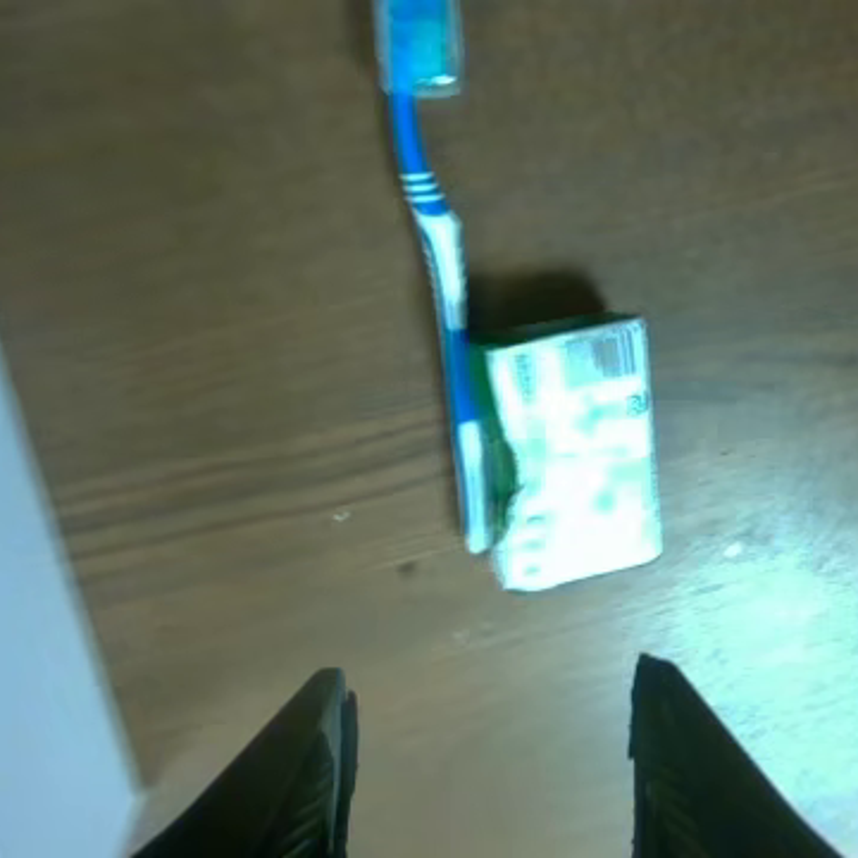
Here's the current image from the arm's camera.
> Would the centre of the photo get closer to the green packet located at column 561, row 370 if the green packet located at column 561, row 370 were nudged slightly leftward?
Yes
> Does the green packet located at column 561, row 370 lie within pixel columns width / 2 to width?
Yes
